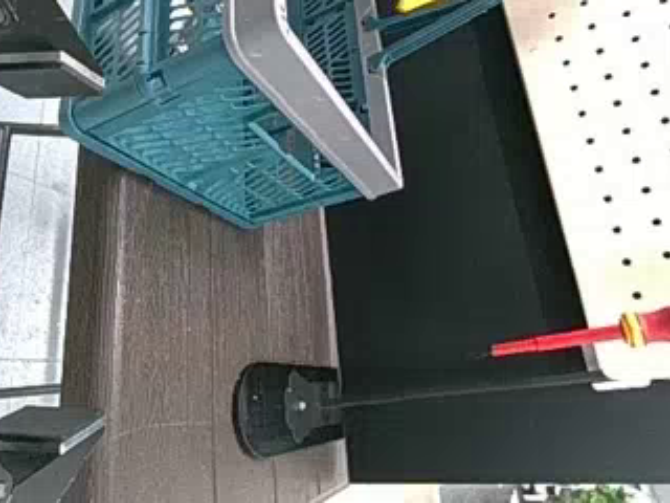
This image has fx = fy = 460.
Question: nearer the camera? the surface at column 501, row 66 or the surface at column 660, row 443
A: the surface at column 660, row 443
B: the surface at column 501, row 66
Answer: A: the surface at column 660, row 443

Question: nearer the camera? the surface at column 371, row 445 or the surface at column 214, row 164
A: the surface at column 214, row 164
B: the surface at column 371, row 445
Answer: A: the surface at column 214, row 164

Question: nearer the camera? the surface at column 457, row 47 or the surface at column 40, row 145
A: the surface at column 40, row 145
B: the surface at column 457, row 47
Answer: B: the surface at column 457, row 47

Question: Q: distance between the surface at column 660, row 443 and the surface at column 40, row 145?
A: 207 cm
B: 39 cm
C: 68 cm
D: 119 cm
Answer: D: 119 cm

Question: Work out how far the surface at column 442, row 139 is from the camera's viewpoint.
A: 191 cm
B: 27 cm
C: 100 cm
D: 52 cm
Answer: D: 52 cm

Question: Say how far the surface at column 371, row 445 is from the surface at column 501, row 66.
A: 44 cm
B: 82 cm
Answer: A: 44 cm

